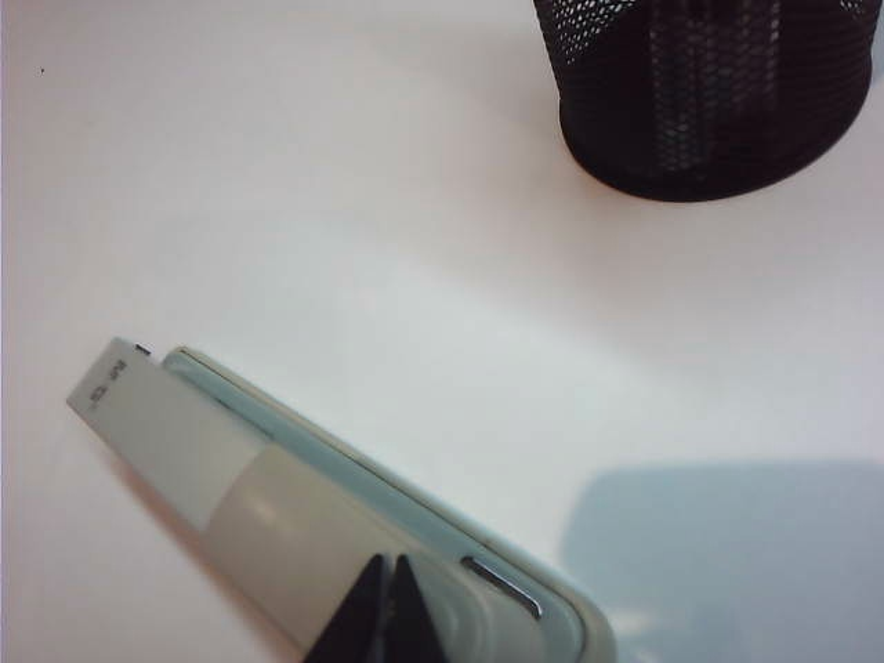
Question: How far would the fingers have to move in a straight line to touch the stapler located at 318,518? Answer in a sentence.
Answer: The gap is 1.0 inches.

